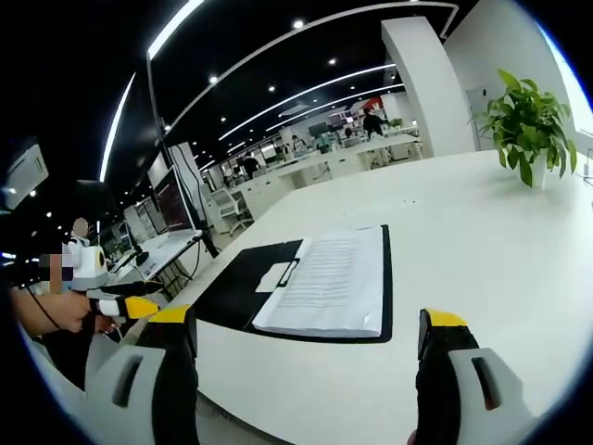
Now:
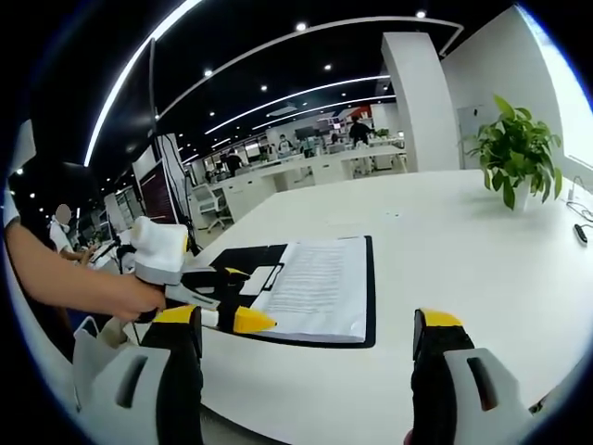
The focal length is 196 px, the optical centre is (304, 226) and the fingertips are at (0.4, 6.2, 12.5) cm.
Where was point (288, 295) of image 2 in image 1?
[302, 290]
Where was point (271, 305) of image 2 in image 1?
[285, 301]
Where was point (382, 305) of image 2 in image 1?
[398, 296]
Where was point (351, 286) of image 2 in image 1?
[366, 278]
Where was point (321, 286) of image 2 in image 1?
[335, 278]
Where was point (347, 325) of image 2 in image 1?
[361, 318]
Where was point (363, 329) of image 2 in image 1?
[378, 322]
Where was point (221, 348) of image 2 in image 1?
[235, 345]
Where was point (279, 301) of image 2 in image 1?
[293, 297]
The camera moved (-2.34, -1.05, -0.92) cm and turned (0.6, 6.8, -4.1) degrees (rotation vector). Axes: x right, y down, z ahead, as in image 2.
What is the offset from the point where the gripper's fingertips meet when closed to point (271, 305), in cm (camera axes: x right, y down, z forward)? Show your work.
Match in image 1: (285, 301)
Lens distortion: too large to triangulate
Depth: about 34.3 cm
Right of the camera: about -6.1 cm
Down from the camera: about 14.7 cm
From the fingertips = (right, down, depth) - fingertips = (-6.1, 14.7, 34.3) - (0.4, 6.2, 12.5) = (-6.5, 8.5, 21.8) cm
Is that point where the fingertips would close? no
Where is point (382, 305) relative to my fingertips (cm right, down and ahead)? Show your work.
Match in image 1: (398, 296)
Lens distortion: too large to triangulate
Depth: about 28.8 cm
Right of the camera: about 12.9 cm
Down from the camera: about 13.0 cm
From the fingertips = (right, down, depth) - fingertips = (12.9, 13.0, 28.8) - (0.4, 6.2, 12.5) = (12.5, 6.8, 16.3) cm
Is that point where the fingertips would close? no
